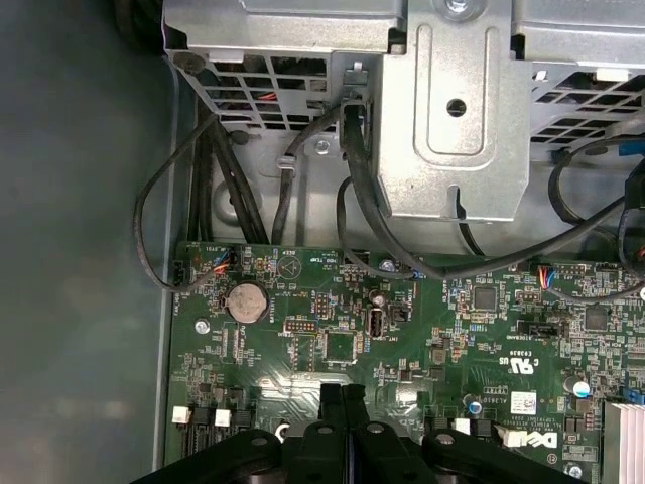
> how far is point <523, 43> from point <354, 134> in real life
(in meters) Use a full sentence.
The real-world distance between point <354, 134> and point <523, 43> is approximately 0.063 m.
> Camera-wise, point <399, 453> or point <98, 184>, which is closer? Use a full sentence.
Between point <98, 184> and point <399, 453>, the nearer to the camera turns out to be point <399, 453>.
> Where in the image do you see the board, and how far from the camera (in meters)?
<332, 343>, 0.207 m
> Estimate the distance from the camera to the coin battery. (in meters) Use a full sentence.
The estimated depth of the coin battery from the camera is 0.203 m.
